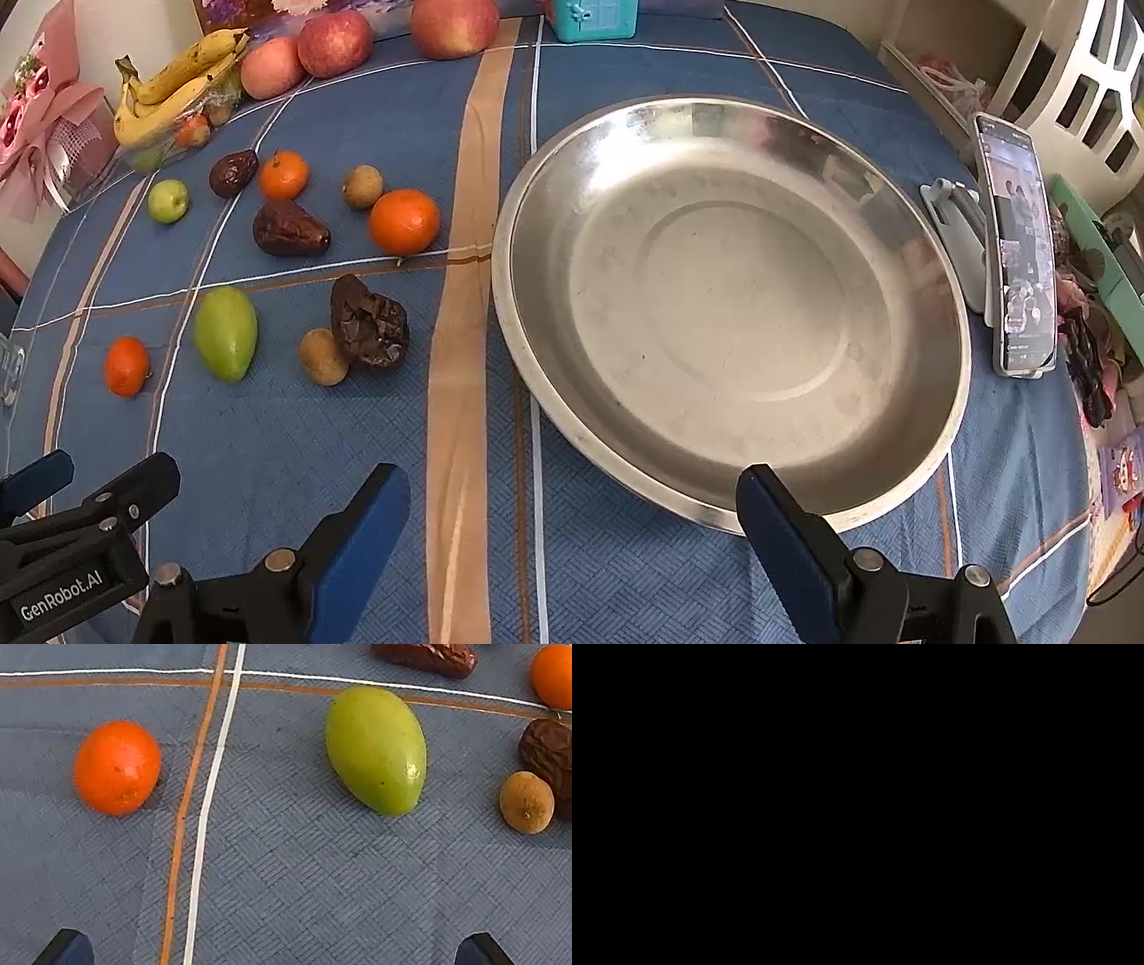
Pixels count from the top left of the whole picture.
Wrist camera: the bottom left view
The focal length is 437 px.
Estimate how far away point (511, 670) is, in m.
0.200
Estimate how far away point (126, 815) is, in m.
0.187
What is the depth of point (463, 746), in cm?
18.7
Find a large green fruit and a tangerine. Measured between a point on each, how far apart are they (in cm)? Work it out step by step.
Large green fruit: at (377, 750), depth ~ 15.9 cm
Tangerine: at (118, 768), depth ~ 16.4 cm
Offset in the image plane ~ 10.0 cm
Depth offset = 16.4 - 15.9 = 0.5 cm
Distance = sqrt(offset in the image plane**2 + depth offset**2) = sqrt(10.0**2 + 0.5**2) = 10.0 cm
